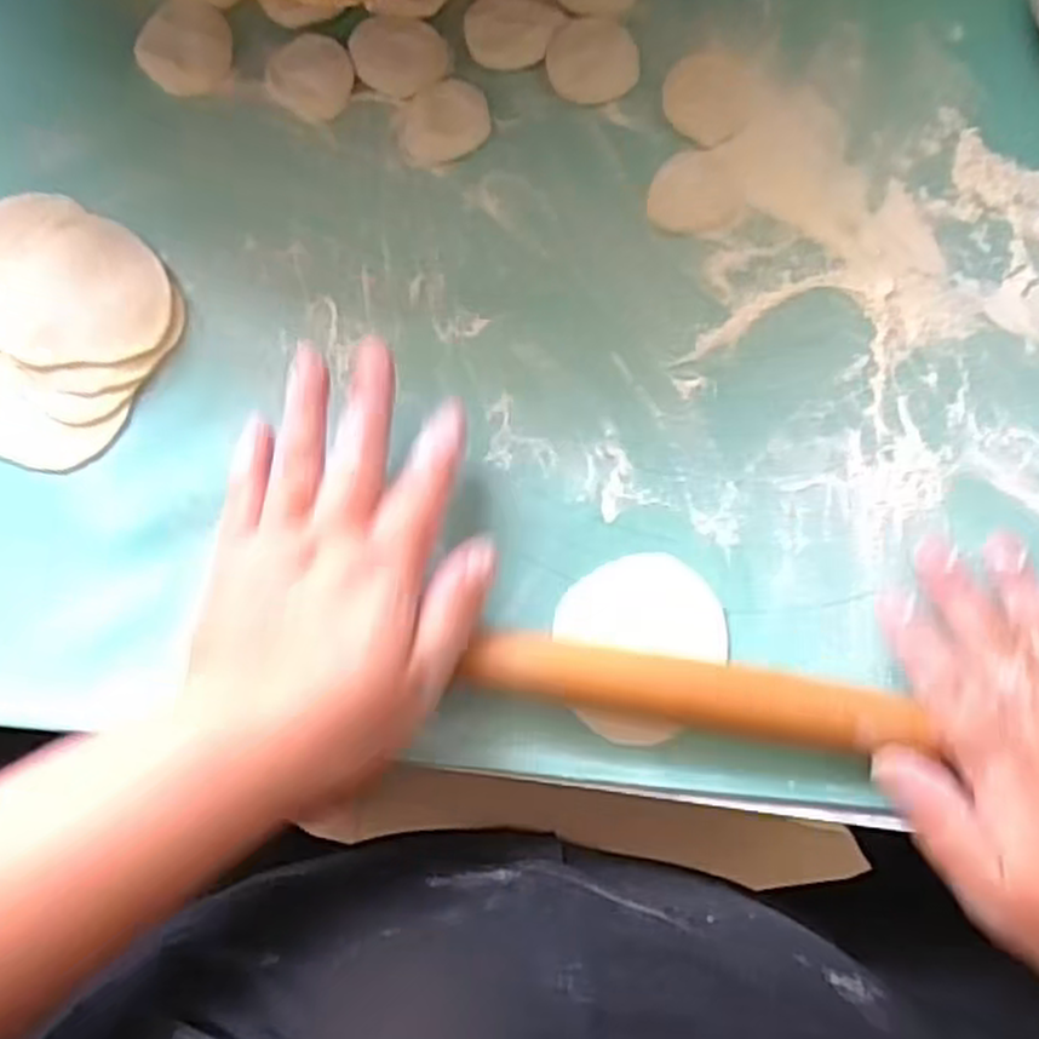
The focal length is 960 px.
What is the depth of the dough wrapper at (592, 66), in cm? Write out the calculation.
Edge pixels: (545, 61), (639, 61)
Real size ≈ 4.0 cm
Size in the image = 639 - 545 = 94 px
Depth = focal length × real size / size in the image = 960 × 4.0 / 94 = 40.9 cm
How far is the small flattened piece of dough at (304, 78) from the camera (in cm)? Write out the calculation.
Edge pixels: (312, 33), (313, 123)
Real size ≈ 3.8 cm
Size in the image = √((313 - 312)² + (123 - 33)²) = 90 px
Depth = focal length × real size / size in the image = 960 × 3.8 / 90 = 40.5 cm
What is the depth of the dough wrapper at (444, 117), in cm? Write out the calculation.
Edge pixels: (398, 122), (491, 122)
Real size ≈ 3.9 cm
Size in the image = 491 - 398 = 93 px
Depth = focal length × real size / size in the image = 960 × 3.9 / 93 = 40.3 cm
